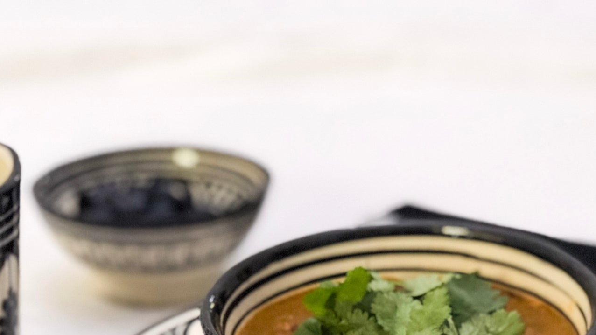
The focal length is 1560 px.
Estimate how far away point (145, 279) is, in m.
0.716
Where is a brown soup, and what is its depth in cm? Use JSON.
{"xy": [292, 311], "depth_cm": 58.1}
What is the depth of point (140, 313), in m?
0.728
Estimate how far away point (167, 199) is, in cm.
80.1
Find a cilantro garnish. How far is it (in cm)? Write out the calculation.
Position in the image: (406, 324)
Opposite edges: (296, 328), (523, 324)
Span in the image = √((523 − 296)² + (328 − 324)²) = 227 px
Actual span ≈ 7.9 cm
Distance = focal length × actual span / span in the image = 1560 × 7.9 / 227 = 54.3 cm
